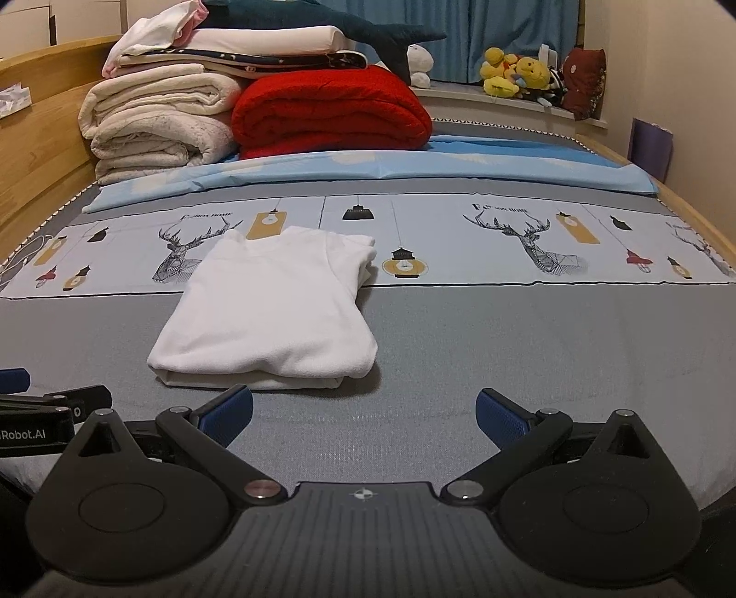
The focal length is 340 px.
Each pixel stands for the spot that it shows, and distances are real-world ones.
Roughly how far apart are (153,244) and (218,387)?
0.43 metres

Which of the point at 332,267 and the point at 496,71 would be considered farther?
the point at 496,71

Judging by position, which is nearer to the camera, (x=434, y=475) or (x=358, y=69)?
(x=434, y=475)

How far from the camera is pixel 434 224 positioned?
0.61 meters

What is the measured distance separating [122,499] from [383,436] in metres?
0.28

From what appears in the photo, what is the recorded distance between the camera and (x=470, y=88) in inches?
57.86

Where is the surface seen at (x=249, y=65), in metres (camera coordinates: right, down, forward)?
(-0.356, -0.749, 0.824)

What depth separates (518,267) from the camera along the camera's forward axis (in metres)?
0.50

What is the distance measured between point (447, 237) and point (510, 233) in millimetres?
126

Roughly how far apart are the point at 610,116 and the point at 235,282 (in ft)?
5.79

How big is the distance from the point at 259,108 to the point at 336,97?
0.22 meters

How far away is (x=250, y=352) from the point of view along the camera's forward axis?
324 millimetres

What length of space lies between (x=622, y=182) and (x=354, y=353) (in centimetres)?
104.5

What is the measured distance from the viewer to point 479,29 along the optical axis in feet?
4.92

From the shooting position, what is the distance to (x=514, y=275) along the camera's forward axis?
1.592 feet

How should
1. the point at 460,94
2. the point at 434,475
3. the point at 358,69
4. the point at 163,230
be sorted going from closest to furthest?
the point at 434,475, the point at 163,230, the point at 358,69, the point at 460,94

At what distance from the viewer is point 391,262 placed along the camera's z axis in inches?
20.21

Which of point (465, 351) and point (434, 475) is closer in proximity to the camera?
point (434, 475)

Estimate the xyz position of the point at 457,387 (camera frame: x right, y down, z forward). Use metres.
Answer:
(0.095, 0.080, 0.339)

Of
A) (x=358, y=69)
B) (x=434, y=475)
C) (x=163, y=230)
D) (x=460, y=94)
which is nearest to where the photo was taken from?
(x=434, y=475)

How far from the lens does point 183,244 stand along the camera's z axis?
0.58 m

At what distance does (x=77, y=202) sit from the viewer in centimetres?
84.3

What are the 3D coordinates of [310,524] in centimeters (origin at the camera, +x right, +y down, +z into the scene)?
(-0.9, 3.6, 4.8)
